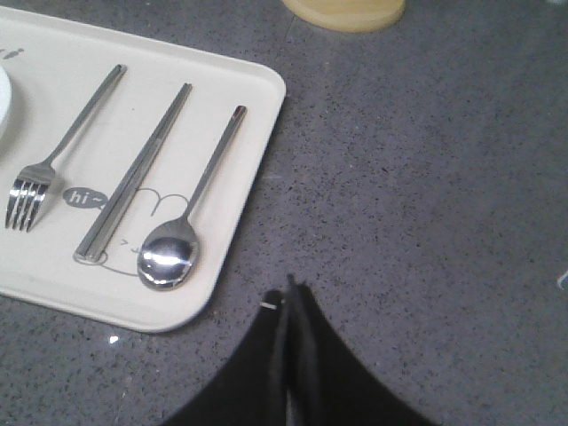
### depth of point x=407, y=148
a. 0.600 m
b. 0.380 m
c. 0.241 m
b.

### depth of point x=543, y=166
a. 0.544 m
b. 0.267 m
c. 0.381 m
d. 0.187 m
c.

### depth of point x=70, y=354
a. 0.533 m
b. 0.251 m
b.

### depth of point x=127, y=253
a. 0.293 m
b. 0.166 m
a.

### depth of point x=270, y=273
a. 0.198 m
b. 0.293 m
b.

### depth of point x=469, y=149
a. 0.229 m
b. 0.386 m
b.

